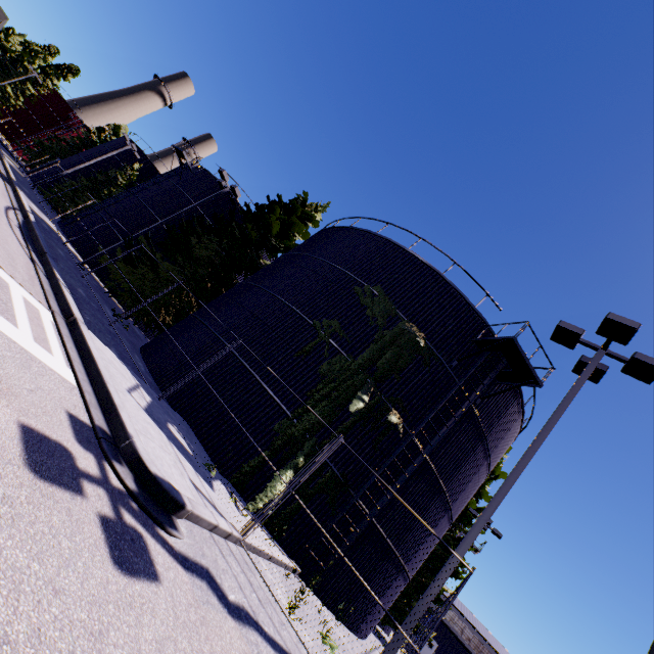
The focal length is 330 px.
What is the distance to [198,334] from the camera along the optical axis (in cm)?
1431

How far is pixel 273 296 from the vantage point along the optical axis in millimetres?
14906

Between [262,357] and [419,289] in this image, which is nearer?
[262,357]

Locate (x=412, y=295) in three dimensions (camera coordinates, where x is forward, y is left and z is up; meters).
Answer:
(14.39, -3.76, 1.37)

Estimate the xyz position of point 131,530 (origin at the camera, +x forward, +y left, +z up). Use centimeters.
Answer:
(384, 230, -240)

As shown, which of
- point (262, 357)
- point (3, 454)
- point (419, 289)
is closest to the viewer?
point (3, 454)

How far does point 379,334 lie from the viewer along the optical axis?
13.4 metres

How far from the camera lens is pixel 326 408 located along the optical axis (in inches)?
467

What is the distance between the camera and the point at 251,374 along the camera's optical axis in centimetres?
1236

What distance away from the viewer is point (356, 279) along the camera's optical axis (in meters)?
14.8

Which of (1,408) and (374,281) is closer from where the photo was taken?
(1,408)

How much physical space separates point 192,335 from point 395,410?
362 inches

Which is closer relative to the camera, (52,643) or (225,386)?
(52,643)

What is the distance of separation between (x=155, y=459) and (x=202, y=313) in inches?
449

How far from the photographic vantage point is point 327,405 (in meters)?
11.9

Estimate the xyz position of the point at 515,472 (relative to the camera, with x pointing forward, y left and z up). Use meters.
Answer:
(7.28, -4.20, -3.24)

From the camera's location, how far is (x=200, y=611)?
3.94 meters

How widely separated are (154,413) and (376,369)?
25.8 ft

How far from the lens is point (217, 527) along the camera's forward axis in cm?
600

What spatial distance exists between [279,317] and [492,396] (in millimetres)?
10041

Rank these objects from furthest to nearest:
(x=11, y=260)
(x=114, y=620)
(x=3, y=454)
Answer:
(x=11, y=260) > (x=3, y=454) > (x=114, y=620)

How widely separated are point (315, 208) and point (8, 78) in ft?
219

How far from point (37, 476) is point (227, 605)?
3283mm
